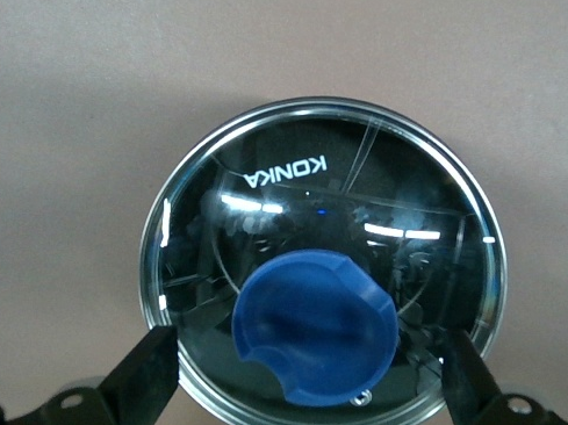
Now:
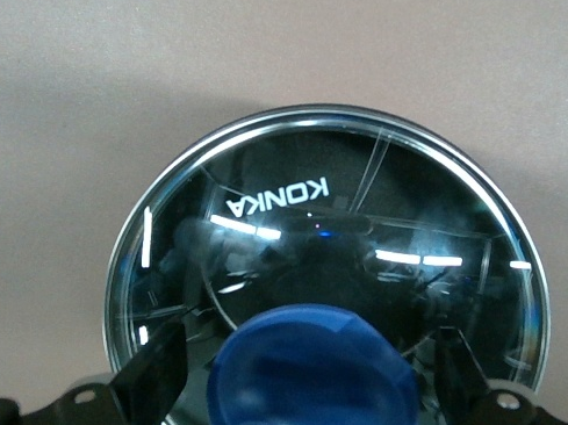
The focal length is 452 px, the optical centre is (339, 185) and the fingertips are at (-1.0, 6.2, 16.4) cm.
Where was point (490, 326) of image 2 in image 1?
[463, 292]
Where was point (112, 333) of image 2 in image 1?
[147, 296]
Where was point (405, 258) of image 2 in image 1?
[390, 231]
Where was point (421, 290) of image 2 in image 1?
[403, 259]
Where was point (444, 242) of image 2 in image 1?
[424, 218]
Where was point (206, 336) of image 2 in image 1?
[219, 299]
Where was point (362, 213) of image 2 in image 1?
[354, 193]
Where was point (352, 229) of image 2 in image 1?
[345, 206]
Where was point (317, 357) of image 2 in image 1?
[318, 293]
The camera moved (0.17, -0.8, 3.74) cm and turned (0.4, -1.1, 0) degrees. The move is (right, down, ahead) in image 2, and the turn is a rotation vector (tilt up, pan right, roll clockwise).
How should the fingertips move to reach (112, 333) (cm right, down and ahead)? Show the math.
In image 1: (147, 296)
Lens distortion: small
Without the rotation = (147, 296) rotated by (-0.4, 1.1, 0) degrees = (157, 298)
Shift in x = 157 - 112 = 45 px
Pixels from centre = 157 - 339 = -182 px
Depth = (focal length * move right - pixels from centre * move ahead) / shift = (452 * 0.17 - (-182) * 3.74) / 45 = (76.84 - (-680.68)) / 45 = 757.52 / 45 = 16.8 cm
Right of the camera = (x - centre x) * depth / focal length = (112 - 339) * 16.8 / 452 = -8.4 cm
Down from the camera = (y - centre y) * depth / focal length = (333 - 185) * 16.8 / 452 = 5.5 cm
Offset = (right, down, depth) - fingertips = (-8.4, 5.5, 16.8) - (-1.0, 6.2, 16.4) = (-7.4, -0.7, 0.4) cm
Between the fingers? no
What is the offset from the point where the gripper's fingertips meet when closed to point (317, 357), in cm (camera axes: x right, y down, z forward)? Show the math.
In image 1: (318, 293)
Lens distortion: small
Without the rotation = (318, 293) rotated by (-0.4, 1.1, 0) degrees = (327, 296)
Shift in y = 296 - 357 = -61 px
Pixels from centre = 296 - 185 = 111 px
Depth = (focal length * move down - pixels from centre * move ahead) / shift = (452 * (-0.8) - 111 * 3.74) / (-61) = (-361.6 - 415.14) / (-61) = -776.74 / (-61) = 12.7 cm
Right of the camera = (x - centre x) * depth / focal length = (317 - 339) * 12.7 / 452 = -0.6 cm
Down from the camera = (y - centre y) * depth / focal length = (357 - 185) * 12.7 / 452 = 4.8 cm
Offset = (right, down, depth) - fingertips = (-0.6, 4.8, 12.7) - (-1.0, 6.2, 16.4) = (0.4, -1.4, -3.7) cm
Between the fingers? maybe
